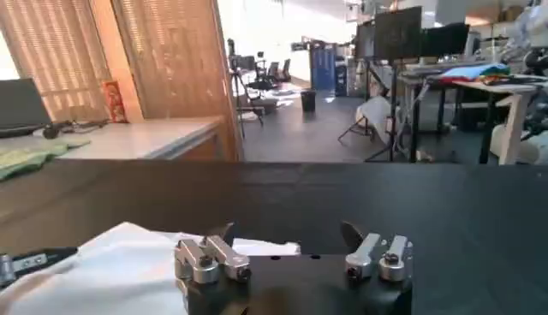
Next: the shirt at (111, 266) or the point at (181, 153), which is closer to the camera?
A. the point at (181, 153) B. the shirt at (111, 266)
B. the shirt at (111, 266)
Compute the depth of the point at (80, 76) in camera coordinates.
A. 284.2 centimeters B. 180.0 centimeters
B. 180.0 centimeters
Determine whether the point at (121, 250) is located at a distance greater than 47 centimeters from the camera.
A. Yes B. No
B. No
